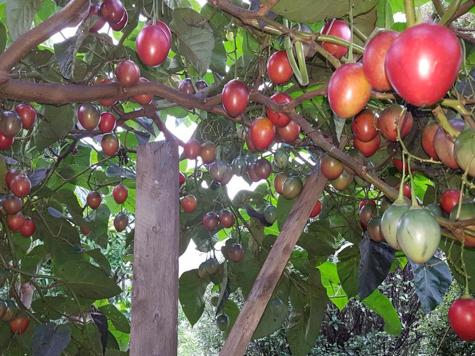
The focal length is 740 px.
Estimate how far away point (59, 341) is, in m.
1.000
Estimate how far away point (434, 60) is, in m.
0.600
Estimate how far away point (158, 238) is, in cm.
97.5
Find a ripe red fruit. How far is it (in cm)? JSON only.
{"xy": [424, 63], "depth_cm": 60.0}
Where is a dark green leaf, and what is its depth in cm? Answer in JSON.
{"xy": [431, 282], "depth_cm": 104.4}
